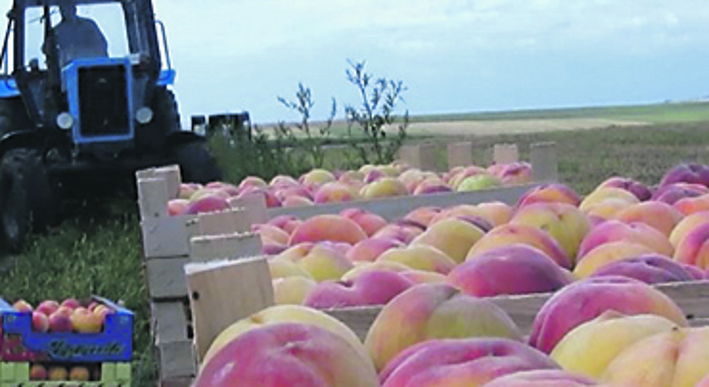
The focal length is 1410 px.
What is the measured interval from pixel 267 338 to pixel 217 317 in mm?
411

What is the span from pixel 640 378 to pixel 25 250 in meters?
10.7

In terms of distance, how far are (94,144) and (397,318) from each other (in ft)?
34.5

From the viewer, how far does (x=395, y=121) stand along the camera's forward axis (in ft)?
47.3

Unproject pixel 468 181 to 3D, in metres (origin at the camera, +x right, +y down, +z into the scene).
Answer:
(0.45, -0.05, 5.65)

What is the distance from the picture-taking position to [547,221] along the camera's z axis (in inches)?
141

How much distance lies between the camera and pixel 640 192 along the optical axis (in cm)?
485

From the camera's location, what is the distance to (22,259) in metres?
10.9

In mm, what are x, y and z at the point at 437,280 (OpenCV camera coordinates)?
(161, 169, 2739)

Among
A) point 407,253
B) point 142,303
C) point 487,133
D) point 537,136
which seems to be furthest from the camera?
point 487,133

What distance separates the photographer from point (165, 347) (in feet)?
10.4

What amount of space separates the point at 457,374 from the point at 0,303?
14.7ft

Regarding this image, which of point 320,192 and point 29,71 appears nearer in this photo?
point 320,192

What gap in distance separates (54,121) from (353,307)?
10.5 metres

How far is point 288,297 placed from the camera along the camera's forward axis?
2.77m

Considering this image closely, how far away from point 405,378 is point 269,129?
1598 centimetres

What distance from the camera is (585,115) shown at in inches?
2977

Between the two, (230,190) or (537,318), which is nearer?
(537,318)

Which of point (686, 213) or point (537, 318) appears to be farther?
point (686, 213)

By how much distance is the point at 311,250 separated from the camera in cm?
331

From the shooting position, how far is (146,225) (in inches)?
151

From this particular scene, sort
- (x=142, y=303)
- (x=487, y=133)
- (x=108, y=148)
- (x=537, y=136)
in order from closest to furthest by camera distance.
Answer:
(x=142, y=303), (x=108, y=148), (x=537, y=136), (x=487, y=133)

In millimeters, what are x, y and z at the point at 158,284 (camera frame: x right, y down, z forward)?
(-502, 233, 3594)
